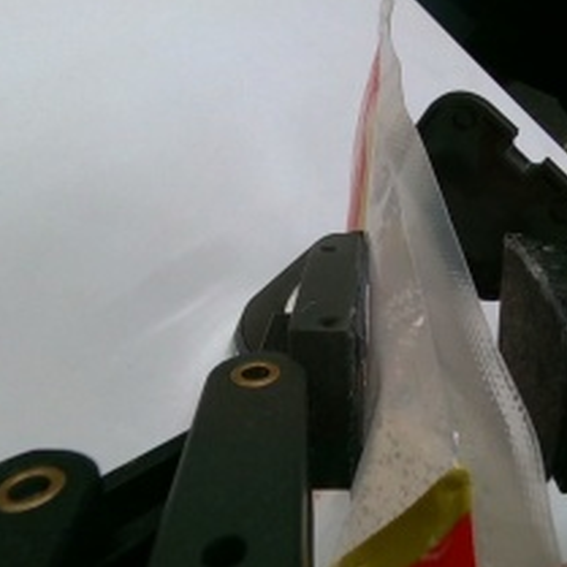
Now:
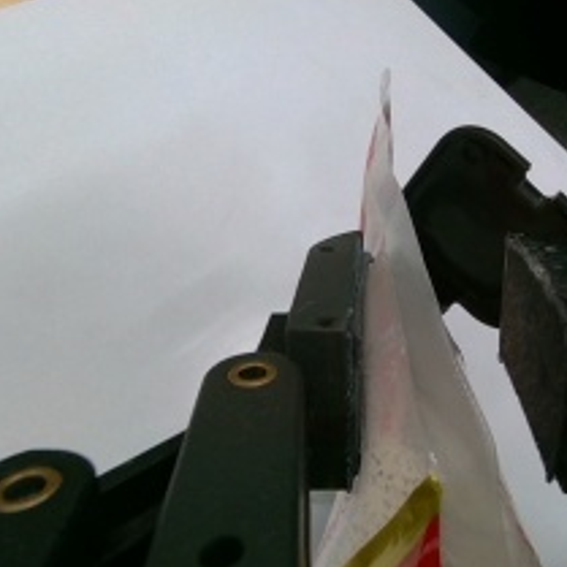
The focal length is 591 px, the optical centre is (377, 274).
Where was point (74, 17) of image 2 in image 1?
out of view
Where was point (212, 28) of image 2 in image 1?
[207, 8]
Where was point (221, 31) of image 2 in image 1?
[215, 12]
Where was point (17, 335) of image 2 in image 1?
[1, 300]
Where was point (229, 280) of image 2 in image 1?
[217, 255]
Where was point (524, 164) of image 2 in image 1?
[512, 129]
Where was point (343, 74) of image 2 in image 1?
[336, 59]
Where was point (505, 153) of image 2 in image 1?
[494, 117]
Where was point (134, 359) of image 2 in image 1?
[119, 329]
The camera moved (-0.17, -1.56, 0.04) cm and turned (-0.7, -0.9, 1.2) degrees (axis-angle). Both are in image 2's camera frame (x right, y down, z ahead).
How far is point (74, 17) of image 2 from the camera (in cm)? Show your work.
Same point in image 1: out of view, so can't triangulate
Depth ≈ 35.4 cm
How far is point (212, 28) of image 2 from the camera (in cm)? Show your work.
Same point in image 1: (207, 8)
Lens distortion: small
Without the rotation = (207, 8) rotated by (0.7, 0.9, -1.2) degrees = (210, 4)
Disparity in y = 4 - 28 = -24 px
Pixels from centre = 4 - 274 = -270 px
Depth = (focal length × move down - pixels from centre × move ahead) / disparity = (591 × (-1.56) - (-270) × 0.04) / (-24) = (-921.96 - (-10.8)) / (-24) = -911.16 / (-24) = 38.0 cm
